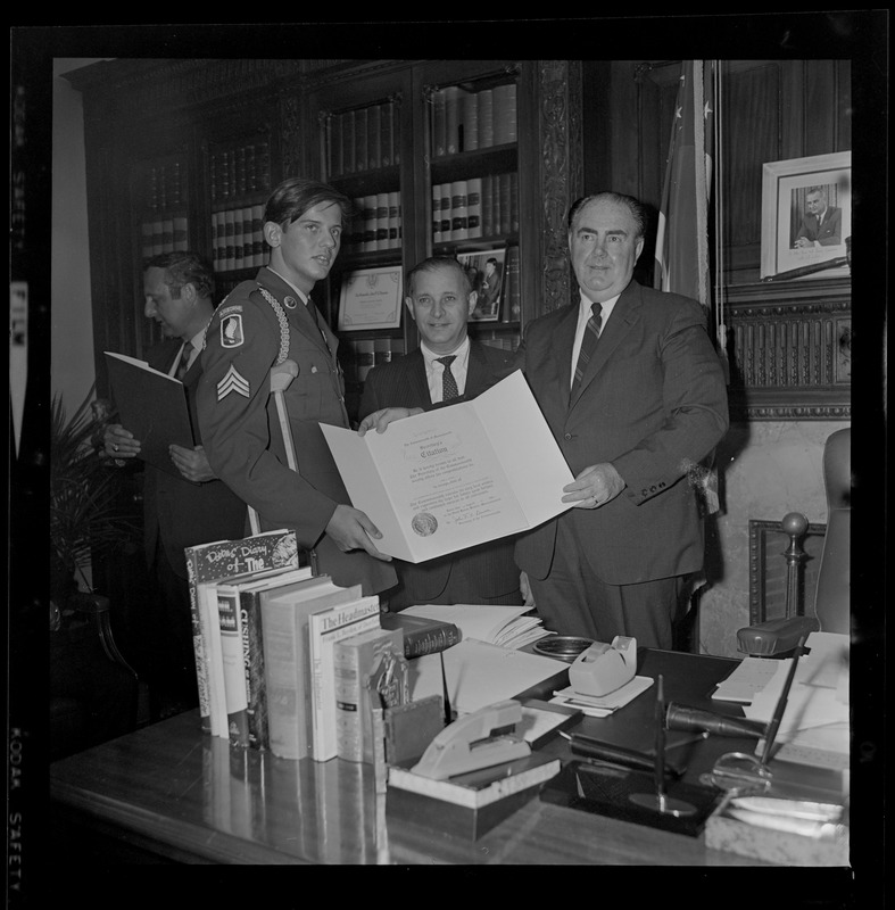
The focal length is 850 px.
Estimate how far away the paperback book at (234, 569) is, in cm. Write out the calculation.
Endpoints: (192, 546), (210, 731)
Actual size ≈ 32.6 cm
Size in the image = √((210 - 192)² + (731 - 546)²) = 186 px
Depth = focal length × actual size / size in the image = 850 × 32.6 / 186 = 149.0 cm
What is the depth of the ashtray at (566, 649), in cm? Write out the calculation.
Endpoints: (532, 649), (593, 641)
Actual size ≈ 11.6 cm
Size in the image = √((593 - 532)² + (649 - 641)²) = 62 px
Depth = focal length × actual size / size in the image = 850 × 11.6 / 62 = 159.0 cm
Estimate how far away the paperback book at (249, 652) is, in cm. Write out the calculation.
Endpoints: (281, 570), (232, 745)
Actual size ≈ 29.7 cm
Size in the image = √((281 - 232)² + (745 - 570)²) = 182 px
Depth = focal length × actual size / size in the image = 850 × 29.7 / 182 = 138.7 cm
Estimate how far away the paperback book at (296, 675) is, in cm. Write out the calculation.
Endpoints: (327, 579), (270, 752)
Actual size ≈ 28.7 cm
Size in the image = √((327 - 270)² + (752 - 579)²) = 182 px
Depth = focal length × actual size / size in the image = 850 × 28.7 / 182 = 134.0 cm
